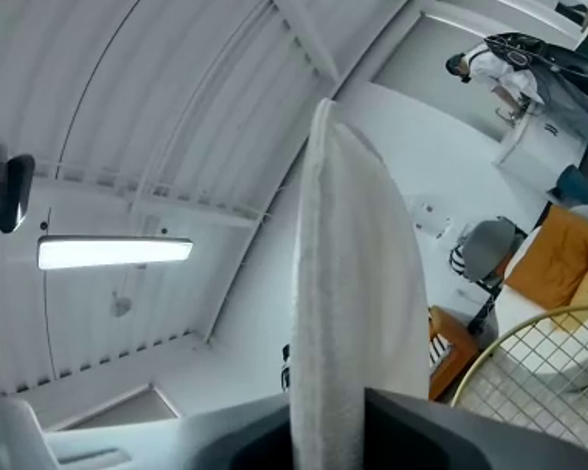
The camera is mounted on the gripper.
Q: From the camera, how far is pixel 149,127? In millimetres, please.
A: Pixel 149,127 appears at a camera distance of 1651 millimetres.
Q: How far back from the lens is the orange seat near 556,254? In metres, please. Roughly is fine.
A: In this image, the depth of the orange seat near 556,254 is roughly 0.74 metres.
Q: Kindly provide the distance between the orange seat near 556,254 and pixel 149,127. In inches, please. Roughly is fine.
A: Between the orange seat near 556,254 and pixel 149,127, the distance is 107 inches.
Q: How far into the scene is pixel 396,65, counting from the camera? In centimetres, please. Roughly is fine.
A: From the lens, pixel 396,65 is about 252 centimetres away.
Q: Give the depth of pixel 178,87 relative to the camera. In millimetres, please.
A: Pixel 178,87 sits 1646 millimetres from the camera.
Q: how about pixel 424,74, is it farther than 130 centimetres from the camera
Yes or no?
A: yes
